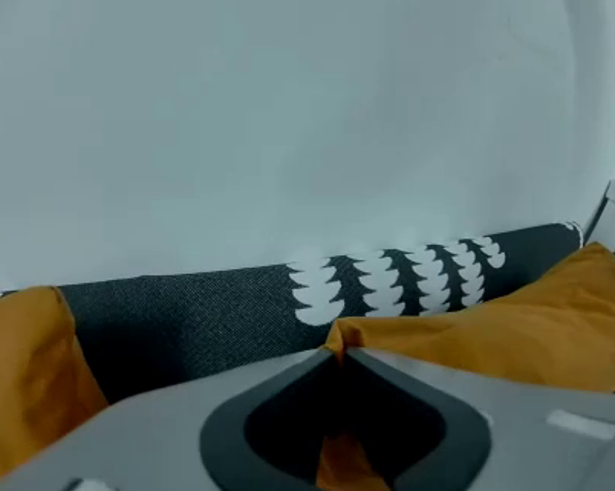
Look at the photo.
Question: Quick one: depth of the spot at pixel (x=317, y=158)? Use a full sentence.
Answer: The picture puts the spot at pixel (x=317, y=158) at a depth of 18.9 centimetres.

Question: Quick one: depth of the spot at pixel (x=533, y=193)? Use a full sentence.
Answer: The picture puts the spot at pixel (x=533, y=193) at a depth of 29.1 centimetres.

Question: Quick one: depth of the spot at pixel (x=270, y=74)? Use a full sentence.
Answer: The picture puts the spot at pixel (x=270, y=74) at a depth of 14.7 centimetres.

